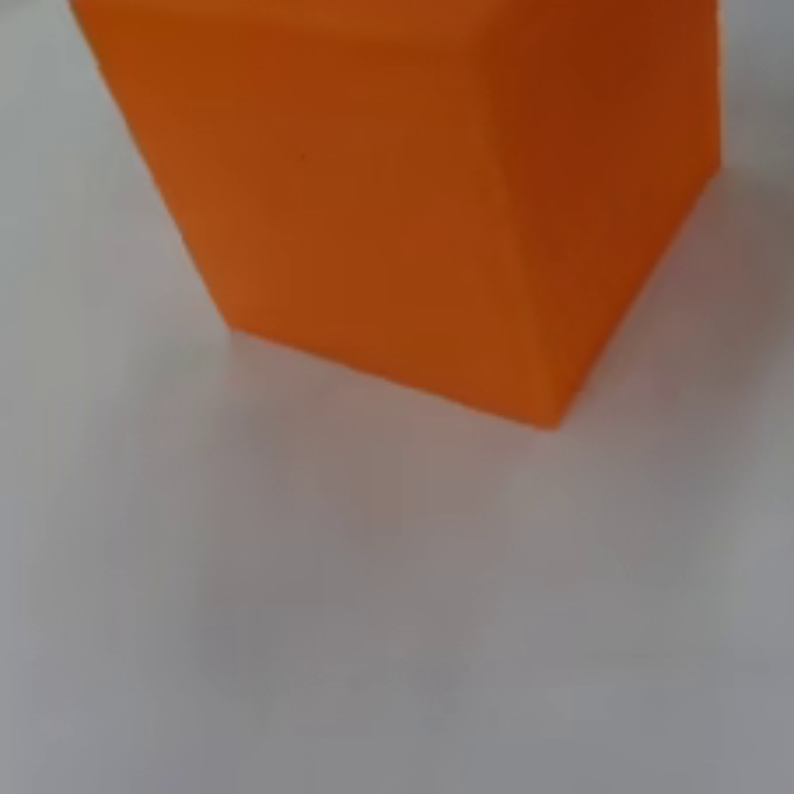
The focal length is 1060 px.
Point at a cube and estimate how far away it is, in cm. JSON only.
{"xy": [421, 166], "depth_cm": 10.2}
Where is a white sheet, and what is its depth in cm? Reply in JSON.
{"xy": [316, 620], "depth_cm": 11.4}
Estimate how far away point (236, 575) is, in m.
0.12
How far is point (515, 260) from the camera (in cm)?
10.5
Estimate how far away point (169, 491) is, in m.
0.13
